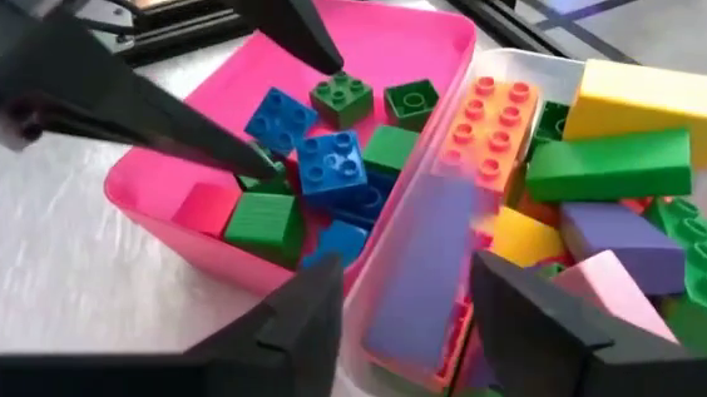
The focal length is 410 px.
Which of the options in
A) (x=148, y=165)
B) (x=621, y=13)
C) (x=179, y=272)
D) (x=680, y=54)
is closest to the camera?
(x=148, y=165)

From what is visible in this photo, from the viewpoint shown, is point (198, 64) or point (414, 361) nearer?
point (414, 361)

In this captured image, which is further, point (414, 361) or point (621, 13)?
point (621, 13)

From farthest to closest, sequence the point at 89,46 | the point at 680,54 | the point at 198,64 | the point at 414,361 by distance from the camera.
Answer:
the point at 680,54 > the point at 198,64 > the point at 414,361 > the point at 89,46

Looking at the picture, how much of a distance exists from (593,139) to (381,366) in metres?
0.140

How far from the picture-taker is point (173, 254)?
0.783 feet

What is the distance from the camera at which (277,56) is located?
0.267m

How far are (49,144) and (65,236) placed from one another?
102mm

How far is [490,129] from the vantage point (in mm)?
181

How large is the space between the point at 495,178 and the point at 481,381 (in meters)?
0.080

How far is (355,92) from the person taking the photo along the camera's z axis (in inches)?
10.79

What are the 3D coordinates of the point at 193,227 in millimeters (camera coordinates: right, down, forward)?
(-81, 15, 207)

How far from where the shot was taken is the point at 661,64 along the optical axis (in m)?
1.610

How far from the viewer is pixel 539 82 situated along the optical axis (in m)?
0.214

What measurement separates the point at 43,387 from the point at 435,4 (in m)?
0.409

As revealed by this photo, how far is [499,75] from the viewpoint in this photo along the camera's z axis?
0.220 meters

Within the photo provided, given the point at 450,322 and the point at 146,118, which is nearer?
the point at 146,118

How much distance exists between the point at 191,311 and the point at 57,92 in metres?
0.145

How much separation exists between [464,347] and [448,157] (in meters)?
0.079

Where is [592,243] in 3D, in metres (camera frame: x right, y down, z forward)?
(0.075, 0.014, 0.124)

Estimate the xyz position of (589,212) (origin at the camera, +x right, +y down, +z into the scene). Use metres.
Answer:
(0.094, 0.006, 0.159)

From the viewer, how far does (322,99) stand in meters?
0.274

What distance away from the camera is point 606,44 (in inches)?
68.09
